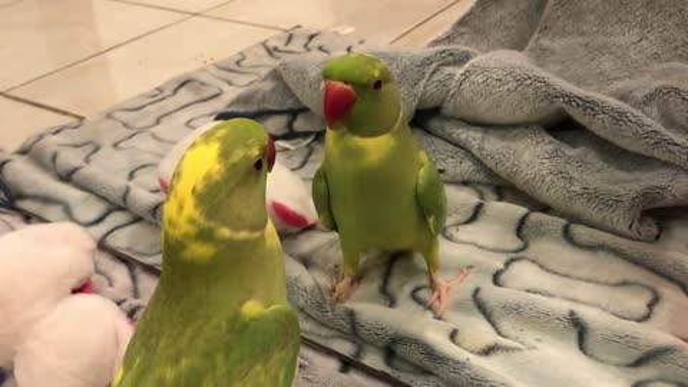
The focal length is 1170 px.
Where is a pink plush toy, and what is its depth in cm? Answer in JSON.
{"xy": [277, 189], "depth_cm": 77.2}
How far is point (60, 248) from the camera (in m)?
0.71
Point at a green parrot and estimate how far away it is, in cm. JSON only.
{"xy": [376, 174], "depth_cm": 67.8}
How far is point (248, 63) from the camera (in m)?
1.10
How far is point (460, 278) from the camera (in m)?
0.75
